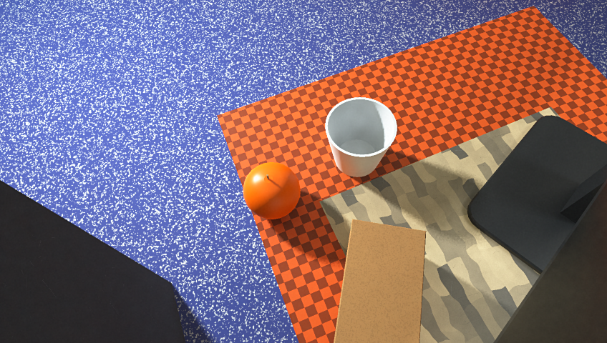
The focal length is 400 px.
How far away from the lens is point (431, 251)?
49.8cm

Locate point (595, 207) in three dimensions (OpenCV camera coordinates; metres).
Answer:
(0.251, 0.031, 0.340)

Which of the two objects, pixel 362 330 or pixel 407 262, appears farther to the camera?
pixel 407 262

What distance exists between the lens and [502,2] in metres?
1.675

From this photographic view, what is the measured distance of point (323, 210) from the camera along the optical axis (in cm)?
53.0

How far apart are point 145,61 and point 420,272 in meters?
1.541

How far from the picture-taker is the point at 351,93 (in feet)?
2.029

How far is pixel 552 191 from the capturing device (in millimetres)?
516

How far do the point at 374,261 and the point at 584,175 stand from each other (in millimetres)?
327

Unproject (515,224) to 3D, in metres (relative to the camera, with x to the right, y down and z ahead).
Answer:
(0.266, 0.067, 0.498)

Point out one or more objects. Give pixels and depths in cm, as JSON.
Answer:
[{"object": "cup", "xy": [359, 134], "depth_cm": 56.6}]

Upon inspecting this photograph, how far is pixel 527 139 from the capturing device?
21.76 inches

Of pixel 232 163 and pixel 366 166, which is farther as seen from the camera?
pixel 232 163

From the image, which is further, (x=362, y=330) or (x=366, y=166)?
(x=366, y=166)

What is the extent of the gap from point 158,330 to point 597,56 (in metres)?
1.784

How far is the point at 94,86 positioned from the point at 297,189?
55.46 inches

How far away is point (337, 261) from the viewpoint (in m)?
0.498

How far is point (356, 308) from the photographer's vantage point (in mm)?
399
